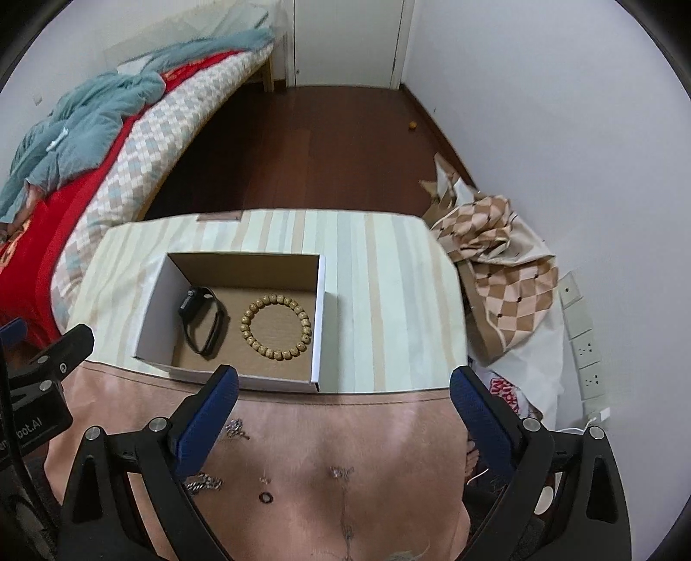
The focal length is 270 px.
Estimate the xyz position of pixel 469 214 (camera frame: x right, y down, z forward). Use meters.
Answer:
(0.318, -0.200, 0.604)

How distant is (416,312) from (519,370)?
44.3 cm

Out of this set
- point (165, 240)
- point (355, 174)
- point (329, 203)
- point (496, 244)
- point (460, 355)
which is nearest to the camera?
point (460, 355)

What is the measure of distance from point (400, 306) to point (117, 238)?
46.6 cm

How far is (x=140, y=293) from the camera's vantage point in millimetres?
284

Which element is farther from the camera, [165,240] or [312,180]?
[312,180]

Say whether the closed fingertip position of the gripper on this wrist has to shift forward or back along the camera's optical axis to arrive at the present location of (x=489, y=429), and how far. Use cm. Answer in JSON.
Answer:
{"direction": "back", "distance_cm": 5.9}

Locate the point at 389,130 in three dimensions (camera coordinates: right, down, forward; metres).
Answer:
(0.263, -0.938, 1.308)

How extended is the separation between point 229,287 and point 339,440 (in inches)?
8.26

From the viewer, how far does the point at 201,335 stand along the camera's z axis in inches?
10.54

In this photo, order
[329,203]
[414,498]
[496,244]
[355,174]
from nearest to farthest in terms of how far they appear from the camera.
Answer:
[414,498], [496,244], [329,203], [355,174]

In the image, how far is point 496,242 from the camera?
1.965 ft

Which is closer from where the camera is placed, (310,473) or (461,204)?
(310,473)

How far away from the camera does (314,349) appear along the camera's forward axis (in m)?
0.202

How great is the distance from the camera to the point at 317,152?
114.1 centimetres

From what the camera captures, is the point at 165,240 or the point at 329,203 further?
the point at 329,203

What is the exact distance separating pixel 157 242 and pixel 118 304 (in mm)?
109

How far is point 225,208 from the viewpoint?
0.941 metres

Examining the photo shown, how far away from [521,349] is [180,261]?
726 mm

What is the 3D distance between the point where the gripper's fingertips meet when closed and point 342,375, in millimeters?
141

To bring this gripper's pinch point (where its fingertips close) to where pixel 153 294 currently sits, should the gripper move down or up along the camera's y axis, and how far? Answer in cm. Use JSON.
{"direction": "up", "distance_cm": 3.6}

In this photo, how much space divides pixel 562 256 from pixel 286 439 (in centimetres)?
79.1

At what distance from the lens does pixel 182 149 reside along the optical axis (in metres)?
0.534

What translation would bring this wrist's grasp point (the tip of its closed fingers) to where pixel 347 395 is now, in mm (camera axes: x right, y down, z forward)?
(3, 66, 123)

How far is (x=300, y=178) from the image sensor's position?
1.046 meters

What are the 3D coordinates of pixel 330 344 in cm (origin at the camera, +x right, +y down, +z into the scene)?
(-1.4, 5.3, 27.7)

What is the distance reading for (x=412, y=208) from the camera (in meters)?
1.005
